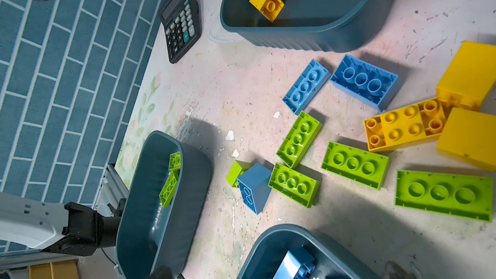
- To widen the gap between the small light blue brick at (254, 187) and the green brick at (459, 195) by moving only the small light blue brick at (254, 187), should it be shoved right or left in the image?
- left
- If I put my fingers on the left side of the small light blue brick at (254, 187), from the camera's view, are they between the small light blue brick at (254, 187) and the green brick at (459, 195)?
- no
